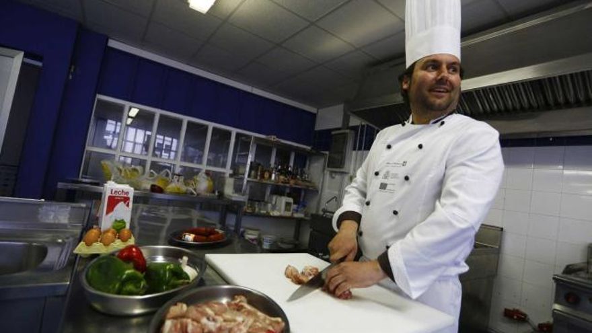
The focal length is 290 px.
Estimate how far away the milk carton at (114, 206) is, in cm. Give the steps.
Endpoints: (110, 181), (104, 231)
True size ~ 17.7 cm
Size in the image = sqrt((110 - 104)**2 + (231 - 181)**2) = 50 px
Distance from the camera = focal length * true size / size in the image = 290 * 17.7 / 50 = 102.7 cm
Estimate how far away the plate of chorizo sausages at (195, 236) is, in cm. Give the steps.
Endpoints: (169, 238), (228, 236)
True size ~ 24.0 cm
Size in the image = sqrt((228 - 169)**2 + (238 - 236)**2) = 59 px
Distance from the camera = focal length * true size / size in the image = 290 * 24.0 / 59 = 118.0 cm
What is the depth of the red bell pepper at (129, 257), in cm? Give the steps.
Endpoints: (117, 251), (145, 270)
True size ~ 7.7 cm
Size in the image = sqrt((145 - 117)**2 + (270 - 251)**2) = 34 px
Distance from the camera = focal length * true size / size in the image = 290 * 7.7 / 34 = 65.7 cm
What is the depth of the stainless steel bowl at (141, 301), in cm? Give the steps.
Endpoints: (83, 293), (206, 264)
True size ~ 22.9 cm
Size in the image = sqrt((206 - 83)**2 + (293 - 264)**2) = 126 px
Distance from the camera = focal length * true size / size in the image = 290 * 22.9 / 126 = 52.7 cm
